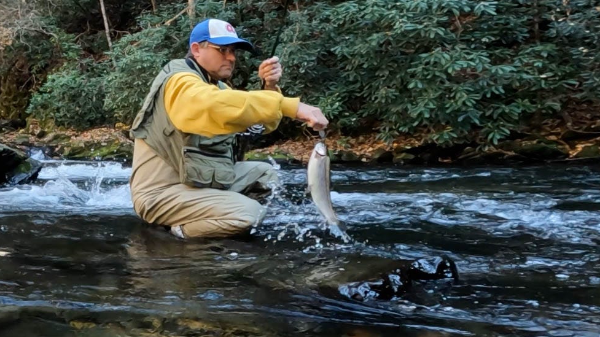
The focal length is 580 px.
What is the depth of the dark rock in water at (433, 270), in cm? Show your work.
Endpoints: (408, 268), (457, 268)
Physical size ~ 27.2 cm
Apparent size = 457 - 408 = 49 px
Distance = focal length * physical size / apparent size = 580 * 27.2 / 49 = 322.0 cm
